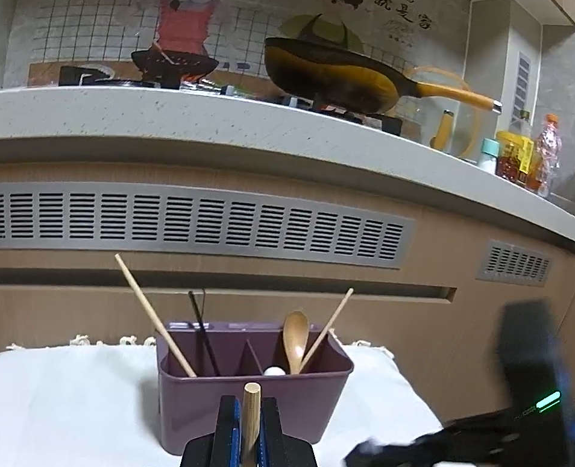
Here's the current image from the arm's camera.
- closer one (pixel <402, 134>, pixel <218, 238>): pixel <218, 238>
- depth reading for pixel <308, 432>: 0.350 meters
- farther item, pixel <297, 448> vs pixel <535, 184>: pixel <535, 184>
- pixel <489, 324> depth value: 0.694 meters
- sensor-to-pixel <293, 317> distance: 0.384 meters
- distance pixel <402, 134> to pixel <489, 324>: 0.655 meters
